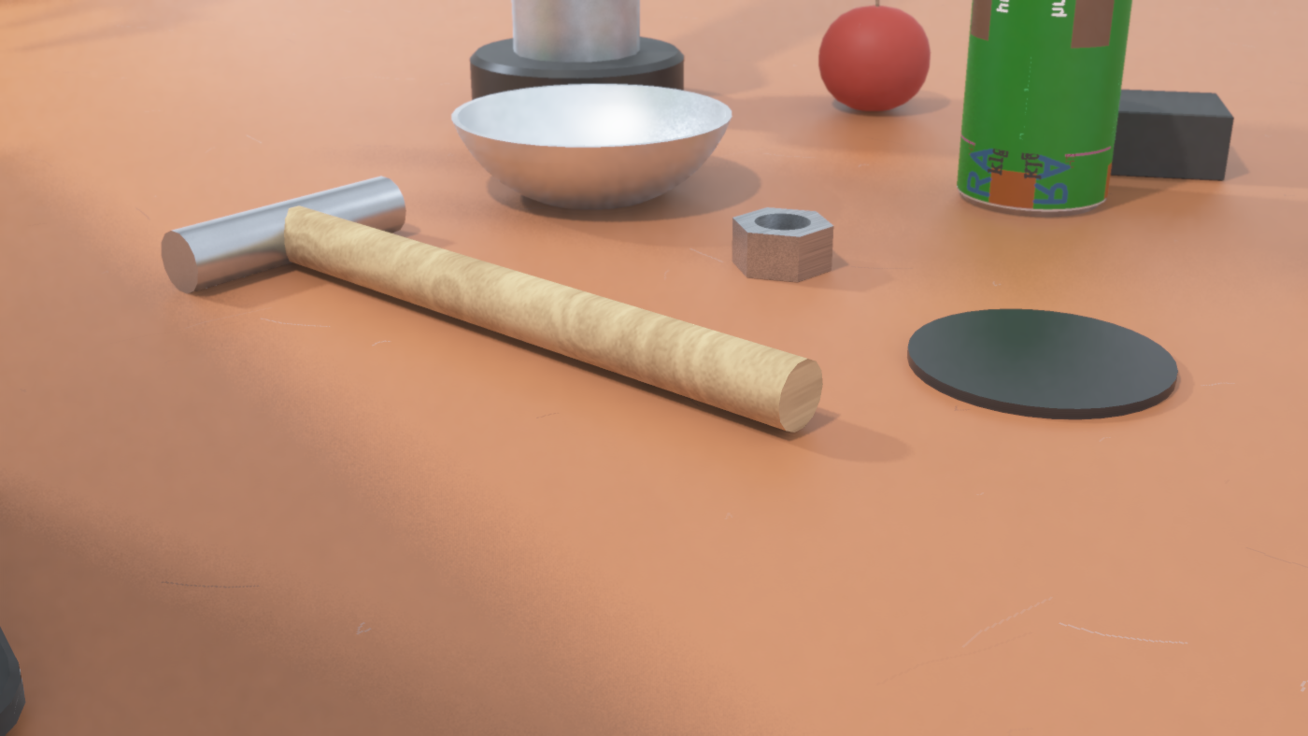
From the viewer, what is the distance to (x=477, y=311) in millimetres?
536

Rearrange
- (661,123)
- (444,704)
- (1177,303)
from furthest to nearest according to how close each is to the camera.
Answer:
(661,123) > (1177,303) > (444,704)

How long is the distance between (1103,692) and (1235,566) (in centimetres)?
7.8

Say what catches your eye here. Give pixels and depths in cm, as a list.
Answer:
- hammer (493, 299): 52.9 cm
- bowl (591, 125): 77.3 cm

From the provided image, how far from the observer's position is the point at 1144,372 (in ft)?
1.643

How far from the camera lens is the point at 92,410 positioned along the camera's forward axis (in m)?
0.482

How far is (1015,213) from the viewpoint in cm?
68.9

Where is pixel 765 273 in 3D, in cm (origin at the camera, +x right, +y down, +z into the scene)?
(4.7, -4.0, 60.2)

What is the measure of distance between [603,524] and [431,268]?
0.181 meters

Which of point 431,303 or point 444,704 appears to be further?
point 431,303

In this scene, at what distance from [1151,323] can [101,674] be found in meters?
0.402

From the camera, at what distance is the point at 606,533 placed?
0.404 m

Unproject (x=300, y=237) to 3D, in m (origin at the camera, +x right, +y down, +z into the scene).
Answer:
(-0.150, -0.055, 0.600)

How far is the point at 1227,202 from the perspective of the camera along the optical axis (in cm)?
71.0

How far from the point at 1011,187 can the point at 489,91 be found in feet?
1.123

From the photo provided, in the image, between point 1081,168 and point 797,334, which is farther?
point 1081,168

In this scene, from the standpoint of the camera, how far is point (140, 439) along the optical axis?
461mm

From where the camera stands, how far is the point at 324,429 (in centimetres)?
46.8
